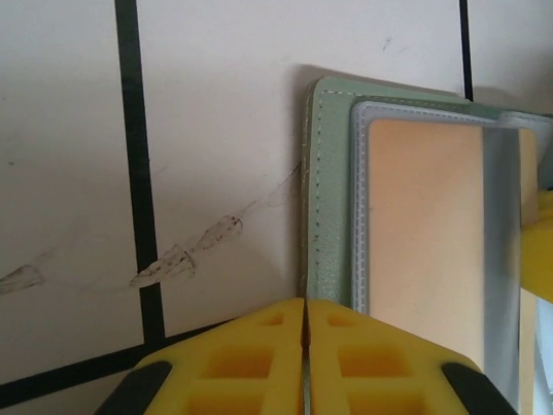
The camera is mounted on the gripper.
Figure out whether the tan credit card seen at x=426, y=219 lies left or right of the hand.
right
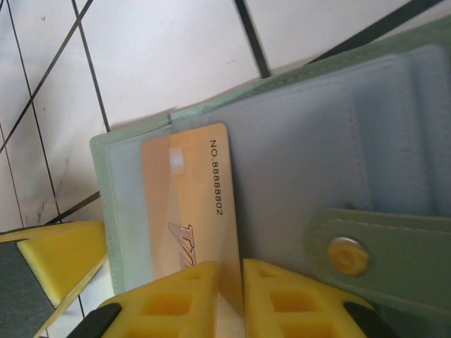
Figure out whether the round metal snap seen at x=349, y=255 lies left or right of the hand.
right
